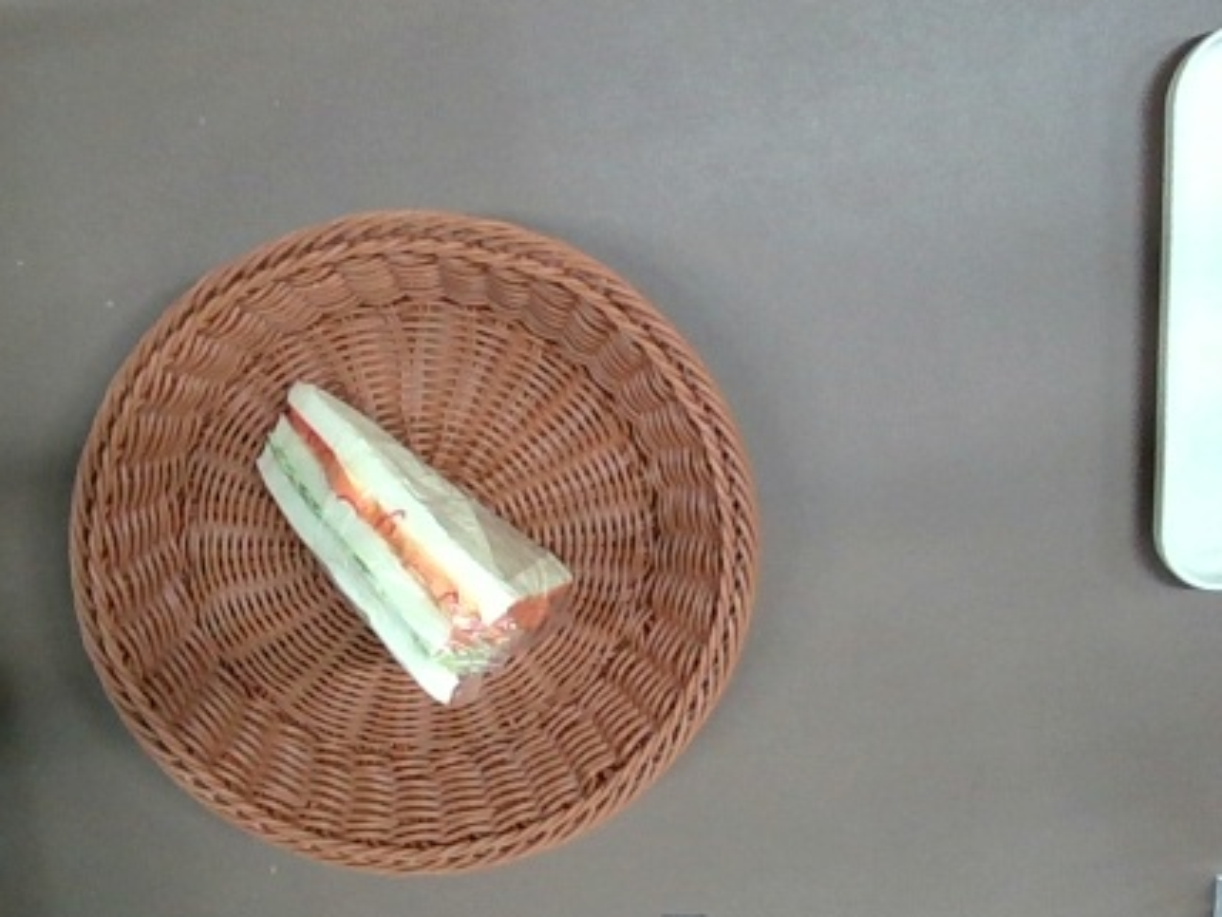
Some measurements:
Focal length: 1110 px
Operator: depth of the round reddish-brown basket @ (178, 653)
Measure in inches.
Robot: roughly 19.7 inches
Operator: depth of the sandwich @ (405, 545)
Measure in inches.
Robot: roughly 16.5 inches
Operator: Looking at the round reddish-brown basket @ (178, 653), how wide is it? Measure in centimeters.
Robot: roughly 29.0 centimeters
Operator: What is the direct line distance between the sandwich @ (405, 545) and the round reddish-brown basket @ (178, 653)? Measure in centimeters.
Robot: roughly 14.7 centimeters
